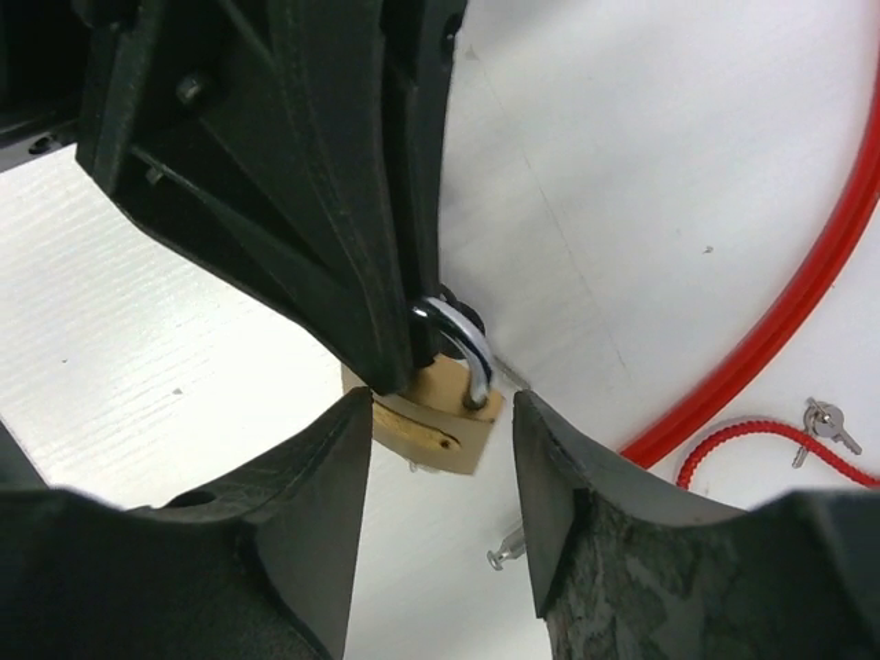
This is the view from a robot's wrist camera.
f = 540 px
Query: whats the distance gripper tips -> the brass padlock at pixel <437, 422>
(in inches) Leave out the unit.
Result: 0.3
